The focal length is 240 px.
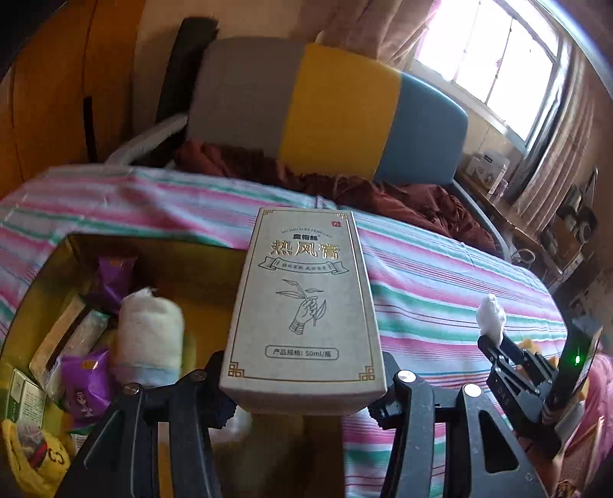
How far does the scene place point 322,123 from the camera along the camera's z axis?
71.3 cm

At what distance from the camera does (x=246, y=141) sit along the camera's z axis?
0.75 meters

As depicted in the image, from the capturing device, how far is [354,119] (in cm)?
70.2

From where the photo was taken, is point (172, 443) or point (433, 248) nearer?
point (172, 443)

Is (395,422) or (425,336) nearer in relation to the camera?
(395,422)

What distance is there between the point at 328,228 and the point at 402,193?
0.51 meters

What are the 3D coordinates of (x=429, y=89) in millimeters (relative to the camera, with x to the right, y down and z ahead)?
(504, -702, 625)

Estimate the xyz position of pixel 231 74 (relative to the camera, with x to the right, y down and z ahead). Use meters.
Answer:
(-0.246, -0.683, 0.596)

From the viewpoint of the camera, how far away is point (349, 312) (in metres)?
0.09

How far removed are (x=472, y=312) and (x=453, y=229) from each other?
0.39 meters

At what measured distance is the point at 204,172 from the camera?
38.0 cm

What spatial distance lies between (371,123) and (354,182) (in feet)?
1.67

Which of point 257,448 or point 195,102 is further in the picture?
point 195,102

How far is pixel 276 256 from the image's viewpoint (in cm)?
10.1

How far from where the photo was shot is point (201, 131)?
0.72m

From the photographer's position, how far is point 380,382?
67 mm

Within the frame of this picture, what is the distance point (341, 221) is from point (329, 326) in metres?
0.06
